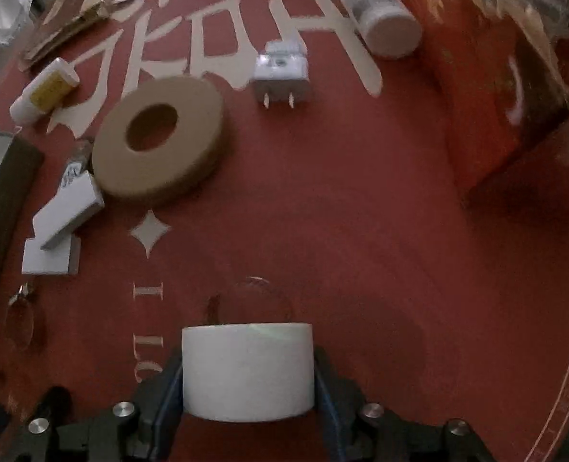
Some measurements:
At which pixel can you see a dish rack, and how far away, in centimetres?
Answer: I don't see a dish rack.
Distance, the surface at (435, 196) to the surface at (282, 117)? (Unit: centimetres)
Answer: Roughly 9.1 cm.
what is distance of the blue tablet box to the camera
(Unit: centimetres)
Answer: I can't answer that: there isn't a blue tablet box in the photo.
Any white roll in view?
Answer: yes
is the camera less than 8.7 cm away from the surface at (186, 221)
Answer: no
